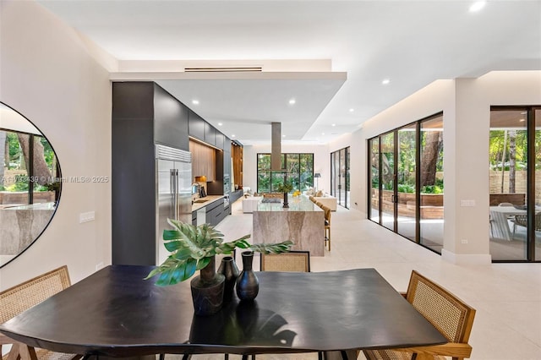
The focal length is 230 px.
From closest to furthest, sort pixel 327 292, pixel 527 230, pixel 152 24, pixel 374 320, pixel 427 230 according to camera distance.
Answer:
pixel 374 320
pixel 327 292
pixel 152 24
pixel 527 230
pixel 427 230

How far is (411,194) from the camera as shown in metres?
5.31

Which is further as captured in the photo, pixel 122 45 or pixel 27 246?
pixel 122 45

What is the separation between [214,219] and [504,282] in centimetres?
587

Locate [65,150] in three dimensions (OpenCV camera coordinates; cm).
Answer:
(-233, -33, 256)

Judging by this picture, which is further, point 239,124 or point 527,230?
point 239,124

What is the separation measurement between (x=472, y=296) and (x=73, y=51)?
19.0ft

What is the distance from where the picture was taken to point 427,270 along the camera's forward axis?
373 centimetres

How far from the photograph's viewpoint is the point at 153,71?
3611 millimetres

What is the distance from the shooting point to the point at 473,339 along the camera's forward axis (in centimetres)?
217

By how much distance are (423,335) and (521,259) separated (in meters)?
4.76

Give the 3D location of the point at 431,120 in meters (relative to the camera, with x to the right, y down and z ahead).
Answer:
(3.36, -1.25, 4.72)

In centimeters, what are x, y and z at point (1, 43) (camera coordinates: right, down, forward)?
(-232, -117, 194)

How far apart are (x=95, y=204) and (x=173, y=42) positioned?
2407mm

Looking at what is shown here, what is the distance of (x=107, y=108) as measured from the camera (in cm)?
326

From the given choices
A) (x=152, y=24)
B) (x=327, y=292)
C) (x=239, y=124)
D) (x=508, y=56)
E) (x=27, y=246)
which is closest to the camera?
(x=327, y=292)

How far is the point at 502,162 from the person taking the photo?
3.98 meters

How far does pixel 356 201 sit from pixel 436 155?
4.37 meters

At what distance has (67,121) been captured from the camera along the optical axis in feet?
8.48

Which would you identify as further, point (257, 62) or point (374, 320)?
point (257, 62)

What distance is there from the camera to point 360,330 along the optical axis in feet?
3.67

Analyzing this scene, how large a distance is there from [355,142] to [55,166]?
852 cm

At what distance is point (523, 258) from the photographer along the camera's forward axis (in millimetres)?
4004
